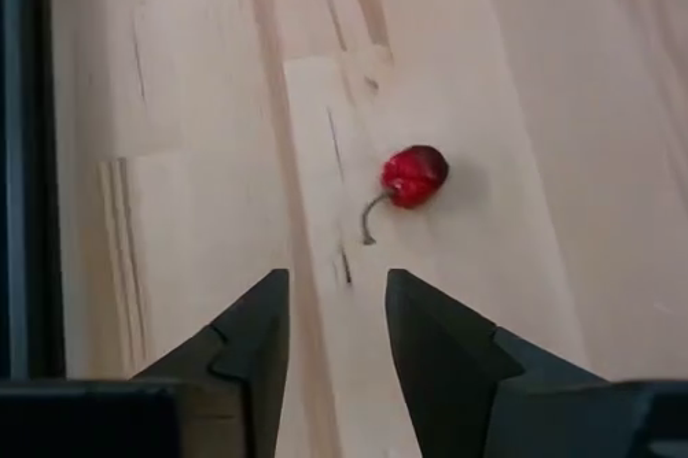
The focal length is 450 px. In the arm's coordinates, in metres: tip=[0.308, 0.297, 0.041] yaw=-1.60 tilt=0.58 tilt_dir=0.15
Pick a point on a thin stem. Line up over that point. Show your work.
Thin stem: pixel (368, 218)
Going straight down, the gripper lands at: (350, 298)
Error right in the picture ≈ 0.007 m
Error up in the picture ≈ 0.028 m
Picture right, in the arm's axes = (cos(yaw), sin(yaw)) = (cos(-1.60), sin(-1.60)) = (-0.029, -1.000)
Picture up, in the arm's axes = (-sin(yaw), cos(yaw)) = (1.000, -0.029)
Move = error right × picture right + error up × picture up = 0.007 × (-0.029, -1.000) + 0.028 × (1.000, -0.029) = (0.028, -0.008) m
Target = tip + move = (0.308, 0.297) + (0.028, -0.008) = (0.336, 0.289) m
Distance to move = √(0.028² + (-0.008)²) = 0.029 m
Already lined up (within 0.02 m)? 0.029 ≥ 0.02, so no
